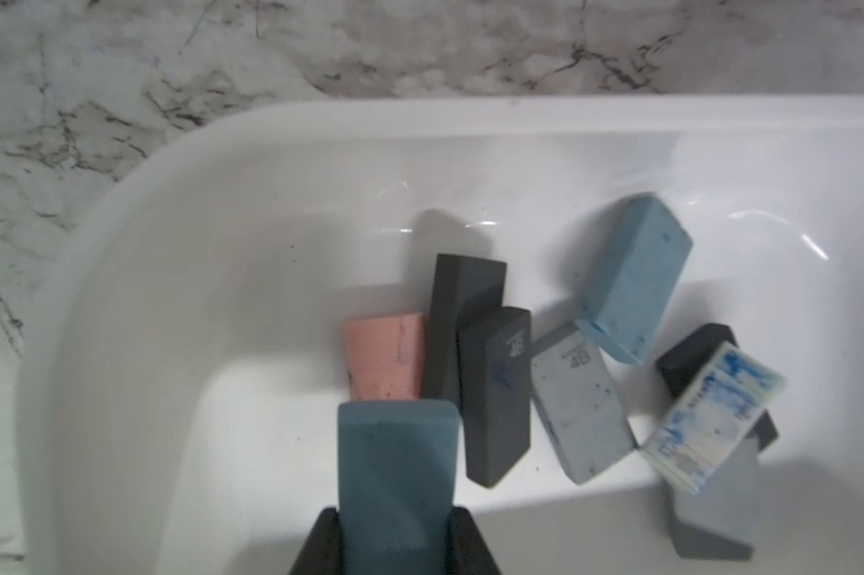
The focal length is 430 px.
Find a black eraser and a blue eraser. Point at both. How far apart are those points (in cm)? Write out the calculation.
Black eraser: at (494, 343), depth ≈ 11.7 cm
Blue eraser: at (634, 279), depth ≈ 12.8 cm
Gap in the image plane ≈ 4.7 cm
Depth gap = 12.8 - 11.7 = 1.1 cm
Straight-line distance = √(gap in the image plane² + depth gap²) = √(4.7² + 1.1²) = 4.8 cm
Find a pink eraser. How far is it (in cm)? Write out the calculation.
Pixel: (382, 343)
Edges: (346, 363), (423, 355)
Size in the image = √((423 - 346)² + (363 - 355)²) = 77 px
Real size ≈ 2.2 cm
Distance from the camera = focal length · real size / size in the image = 430 · 2.2 / 77 = 12.3 cm
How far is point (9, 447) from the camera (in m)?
0.120
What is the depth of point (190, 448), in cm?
12.3
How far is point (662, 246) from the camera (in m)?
0.131
